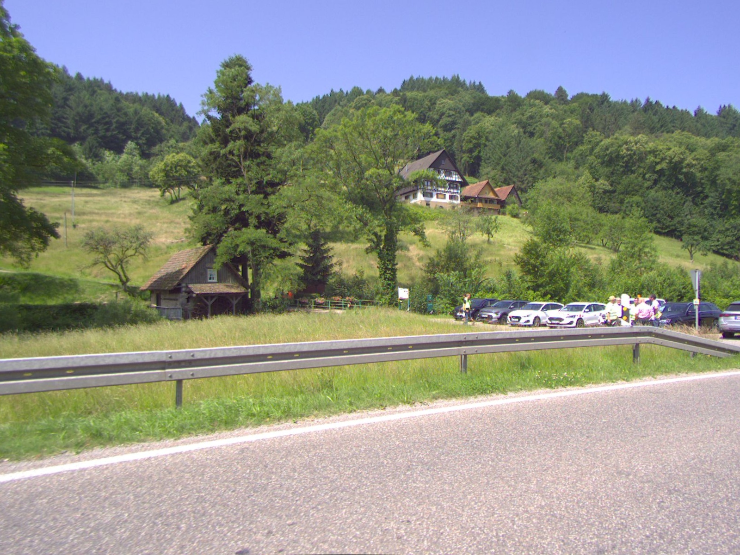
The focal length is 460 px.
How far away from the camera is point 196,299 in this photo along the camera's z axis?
126 feet

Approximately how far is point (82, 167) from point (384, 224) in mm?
27524

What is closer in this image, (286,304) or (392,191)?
(286,304)

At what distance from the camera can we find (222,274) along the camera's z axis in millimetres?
39851

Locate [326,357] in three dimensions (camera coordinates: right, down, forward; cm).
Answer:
(-55, 95, 559)

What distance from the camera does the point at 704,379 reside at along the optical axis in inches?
297

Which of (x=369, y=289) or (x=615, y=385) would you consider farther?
(x=369, y=289)

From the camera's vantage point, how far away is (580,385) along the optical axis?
22.8 ft

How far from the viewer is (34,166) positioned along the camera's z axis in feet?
101

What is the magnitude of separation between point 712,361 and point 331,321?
16932 millimetres

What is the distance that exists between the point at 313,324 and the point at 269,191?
24.0 metres

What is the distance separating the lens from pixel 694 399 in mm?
6294

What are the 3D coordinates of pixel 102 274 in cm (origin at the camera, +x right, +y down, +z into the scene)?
(-3165, -40, 5244)

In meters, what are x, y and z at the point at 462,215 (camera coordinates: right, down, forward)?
(14.33, -9.18, 71.48)

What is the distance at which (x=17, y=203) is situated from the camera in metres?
30.6

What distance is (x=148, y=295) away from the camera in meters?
42.8

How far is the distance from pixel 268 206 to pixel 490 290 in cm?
2037

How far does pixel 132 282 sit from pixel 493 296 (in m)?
39.4

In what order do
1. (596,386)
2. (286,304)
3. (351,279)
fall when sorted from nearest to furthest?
(596,386)
(286,304)
(351,279)

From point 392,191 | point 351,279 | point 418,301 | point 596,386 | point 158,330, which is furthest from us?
point 351,279

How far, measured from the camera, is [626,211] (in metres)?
56.1

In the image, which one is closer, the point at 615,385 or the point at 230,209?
the point at 615,385

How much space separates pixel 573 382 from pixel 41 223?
36.4 meters
